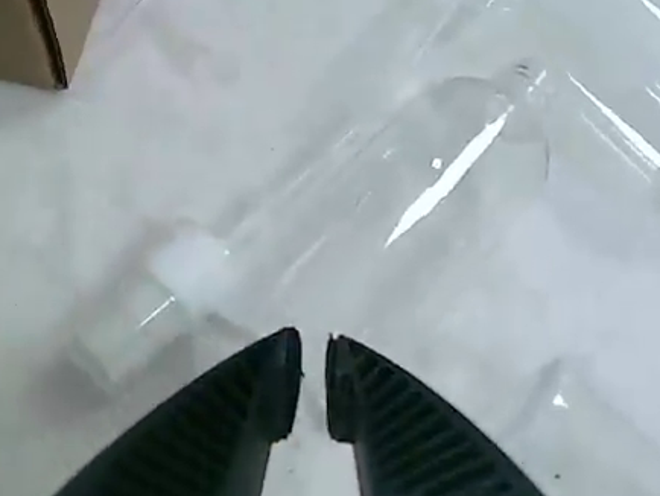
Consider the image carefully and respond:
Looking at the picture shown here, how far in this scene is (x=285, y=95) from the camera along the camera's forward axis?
0.676 feet

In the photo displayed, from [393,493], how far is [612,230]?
0.459 feet

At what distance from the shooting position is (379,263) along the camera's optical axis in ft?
0.624

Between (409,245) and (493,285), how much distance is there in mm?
26

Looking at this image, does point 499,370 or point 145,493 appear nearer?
point 145,493

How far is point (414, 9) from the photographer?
0.225 m

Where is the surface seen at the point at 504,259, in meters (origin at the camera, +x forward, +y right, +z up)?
(0.195, 0.050, -0.003)

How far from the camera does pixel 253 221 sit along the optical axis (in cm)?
18.9

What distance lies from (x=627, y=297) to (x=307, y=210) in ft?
0.312

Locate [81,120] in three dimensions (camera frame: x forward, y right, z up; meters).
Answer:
(0.191, -0.068, 0.035)

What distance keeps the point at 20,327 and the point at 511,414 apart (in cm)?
12.6

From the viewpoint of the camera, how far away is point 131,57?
0.658 feet

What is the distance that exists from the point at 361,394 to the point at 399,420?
0.011m

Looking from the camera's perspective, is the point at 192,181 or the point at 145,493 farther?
the point at 192,181

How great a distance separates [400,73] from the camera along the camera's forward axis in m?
0.215

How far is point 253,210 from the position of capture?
0.625 ft

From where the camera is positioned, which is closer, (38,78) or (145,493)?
(145,493)

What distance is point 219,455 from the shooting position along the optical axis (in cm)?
10.0

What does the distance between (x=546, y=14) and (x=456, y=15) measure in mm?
33

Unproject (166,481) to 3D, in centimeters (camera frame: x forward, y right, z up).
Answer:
(9.4, -2.2, -3.2)

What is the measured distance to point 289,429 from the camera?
0.129m
